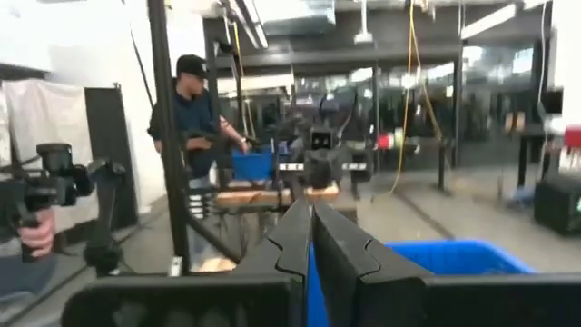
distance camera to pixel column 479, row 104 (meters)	4.52
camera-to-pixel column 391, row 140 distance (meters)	4.91
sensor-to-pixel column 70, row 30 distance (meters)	3.48
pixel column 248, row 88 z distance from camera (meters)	4.88
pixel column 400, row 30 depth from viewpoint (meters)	4.67
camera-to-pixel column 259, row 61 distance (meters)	5.07
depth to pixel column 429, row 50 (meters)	4.60
